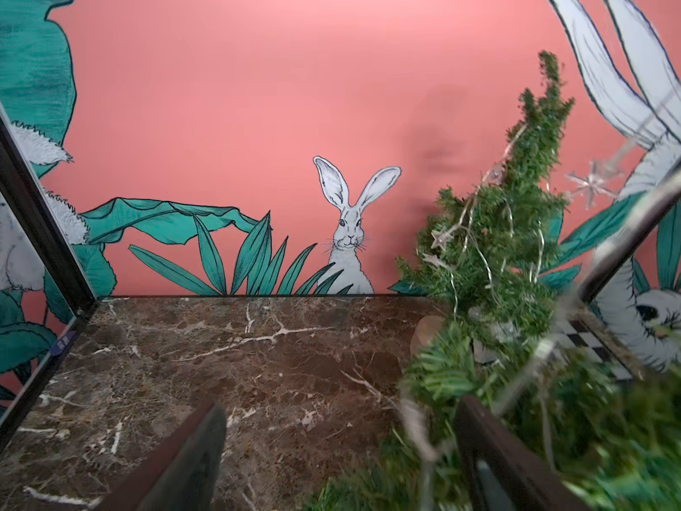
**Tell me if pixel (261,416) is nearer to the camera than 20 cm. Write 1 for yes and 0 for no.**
0

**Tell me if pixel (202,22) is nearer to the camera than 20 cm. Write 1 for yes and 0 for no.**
0

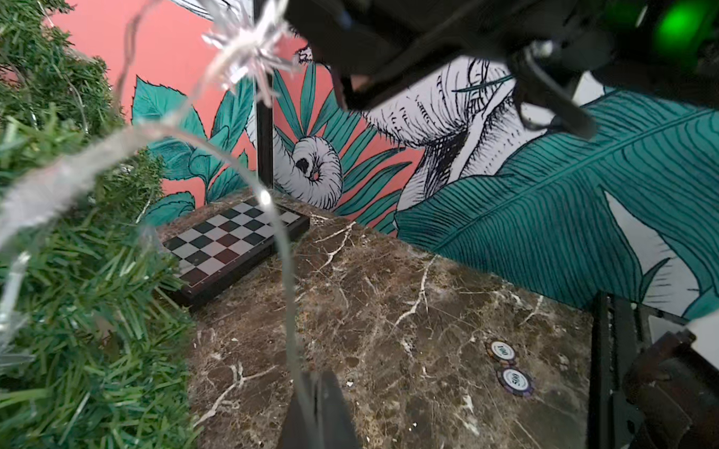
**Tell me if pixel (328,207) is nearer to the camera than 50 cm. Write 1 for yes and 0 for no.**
0

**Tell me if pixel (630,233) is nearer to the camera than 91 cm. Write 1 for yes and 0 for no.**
1

